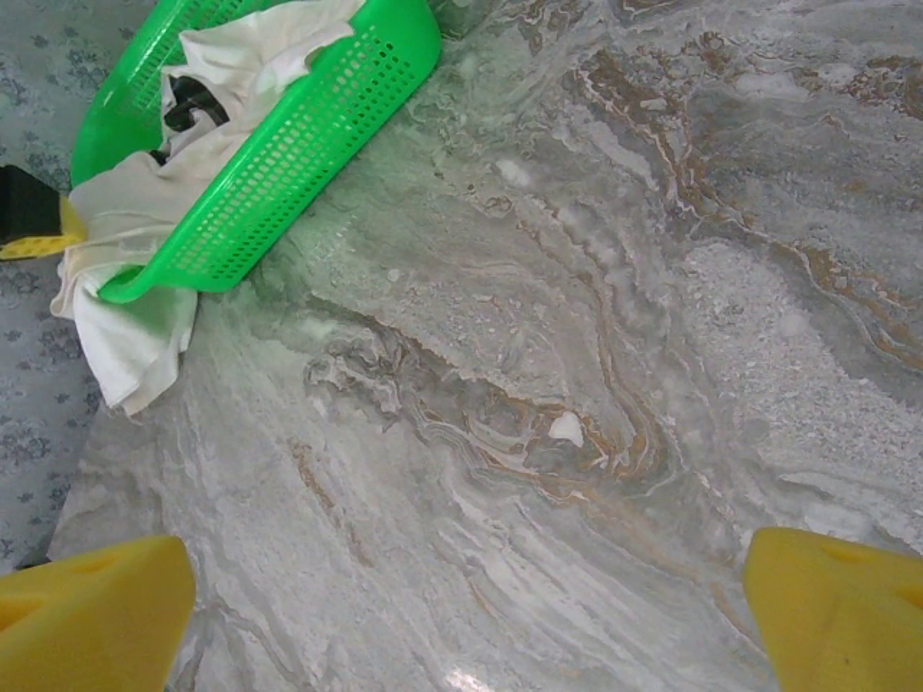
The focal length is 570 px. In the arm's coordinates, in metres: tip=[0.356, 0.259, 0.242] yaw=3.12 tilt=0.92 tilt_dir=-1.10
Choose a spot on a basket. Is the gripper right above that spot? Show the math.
Basket: at (274, 157)
Spot straight below the gripper: (709, 542)
Gap right in the picture ≈ -0.242 m
Gap up in the picture ≈ 0.267 m
Picture right, in the arm's axes = (cos(yaw), sin(yaw)) = (cos(3.12), sin(3.12)) = (-1.000, 0.022)
Picture up, in the arm's axes = (-sin(yaw), cos(yaw)) = (-0.022, -1.000)
Move = gap right × picture right + gap up × picture up = -0.242 × (-1.000, 0.022) + 0.267 × (-0.022, -1.000) = (0.236, -0.272) m
New position = tip + move = (0.356, 0.259) + (0.236, -0.272) = (0.592, -0.013) m
Length of the move = √(0.236² + (-0.272)²) = 0.360 m
Lined up (within 0.02 m)? 0.360 ≥ 0.02, so no
